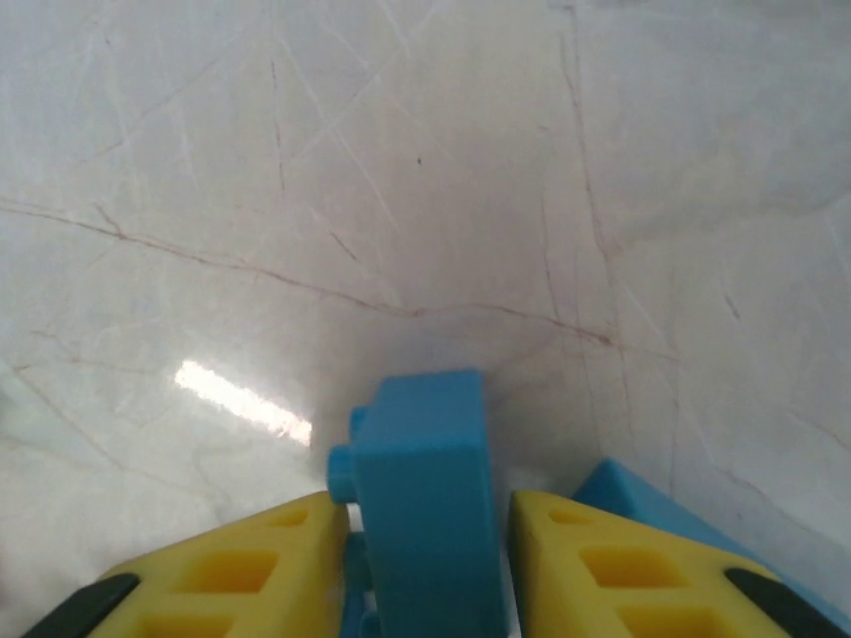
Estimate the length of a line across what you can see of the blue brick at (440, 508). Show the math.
Physical span ≈ 1.9 cm
Edge pixels: (361, 517), (493, 502)
Apparent span = √((493 - 361)² + (517 - 502)²) = 133 px
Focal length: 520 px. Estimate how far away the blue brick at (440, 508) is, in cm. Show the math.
Depth = focal length · physical span / apparent span = 520 · 1.9 / 133 = 7.4 cm
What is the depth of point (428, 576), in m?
0.075
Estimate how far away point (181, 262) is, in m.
0.102
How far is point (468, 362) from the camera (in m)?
0.102
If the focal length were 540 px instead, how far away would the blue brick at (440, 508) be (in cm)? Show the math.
Depth = focal length · physical span / apparent span = 540 · 1.9 / 133 = 7.7 cm
